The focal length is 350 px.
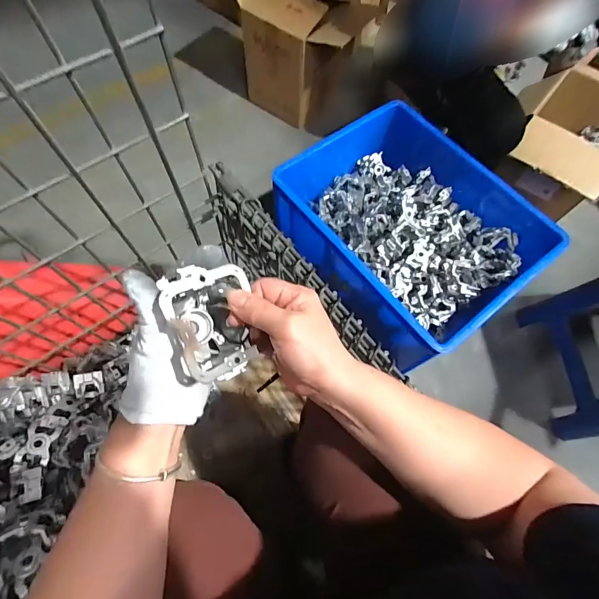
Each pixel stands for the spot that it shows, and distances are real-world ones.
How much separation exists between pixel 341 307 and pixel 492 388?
2.239ft

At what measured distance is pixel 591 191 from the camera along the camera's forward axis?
2.672ft

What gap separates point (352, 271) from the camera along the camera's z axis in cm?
74.1

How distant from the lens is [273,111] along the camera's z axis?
48.46 inches

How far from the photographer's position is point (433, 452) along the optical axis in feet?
0.894

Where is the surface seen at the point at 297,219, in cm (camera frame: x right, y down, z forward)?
(-0.4, -18.5, 81.6)

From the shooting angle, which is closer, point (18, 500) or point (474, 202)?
point (18, 500)

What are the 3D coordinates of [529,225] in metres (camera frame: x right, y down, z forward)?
(0.511, -0.164, 0.788)

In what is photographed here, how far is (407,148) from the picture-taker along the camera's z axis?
96.3 cm

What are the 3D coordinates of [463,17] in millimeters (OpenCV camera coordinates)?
(369, -635, 799)

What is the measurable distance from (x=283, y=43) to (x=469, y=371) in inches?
41.63

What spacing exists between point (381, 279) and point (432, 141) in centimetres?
44.9

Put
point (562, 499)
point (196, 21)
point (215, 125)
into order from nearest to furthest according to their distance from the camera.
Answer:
point (562, 499) < point (215, 125) < point (196, 21)

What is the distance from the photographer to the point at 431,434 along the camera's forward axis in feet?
0.908

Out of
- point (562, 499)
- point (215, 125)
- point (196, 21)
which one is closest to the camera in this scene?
point (562, 499)

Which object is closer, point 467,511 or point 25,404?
point 467,511

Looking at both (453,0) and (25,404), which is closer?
(25,404)

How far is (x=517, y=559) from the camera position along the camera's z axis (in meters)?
0.226

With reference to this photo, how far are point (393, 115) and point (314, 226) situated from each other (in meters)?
0.398

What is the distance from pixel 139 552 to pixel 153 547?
0.013 m

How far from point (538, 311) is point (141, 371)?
0.954m

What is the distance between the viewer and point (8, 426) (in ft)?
1.816

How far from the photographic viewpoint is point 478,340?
0.949m
